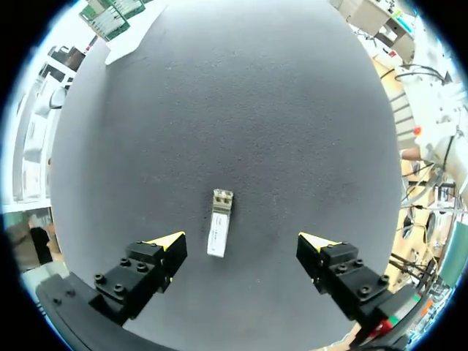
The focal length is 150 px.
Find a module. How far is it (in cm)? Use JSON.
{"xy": [218, 223], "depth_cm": 11.5}
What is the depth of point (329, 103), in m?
0.124
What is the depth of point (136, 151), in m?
0.128
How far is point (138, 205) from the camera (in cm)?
12.6
